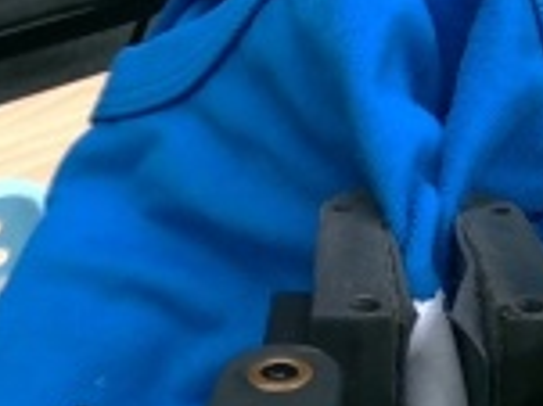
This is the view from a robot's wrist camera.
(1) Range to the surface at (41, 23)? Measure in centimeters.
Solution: Around 108.4 cm
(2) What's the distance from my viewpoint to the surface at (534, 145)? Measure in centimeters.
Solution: Around 11.2 cm
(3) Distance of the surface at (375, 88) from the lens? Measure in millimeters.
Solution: Around 98 mm
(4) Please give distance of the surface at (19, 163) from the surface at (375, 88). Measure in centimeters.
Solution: Around 40.5 cm
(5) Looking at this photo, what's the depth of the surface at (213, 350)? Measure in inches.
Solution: Around 5.0 in
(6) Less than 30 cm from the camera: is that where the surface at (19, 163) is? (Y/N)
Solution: N
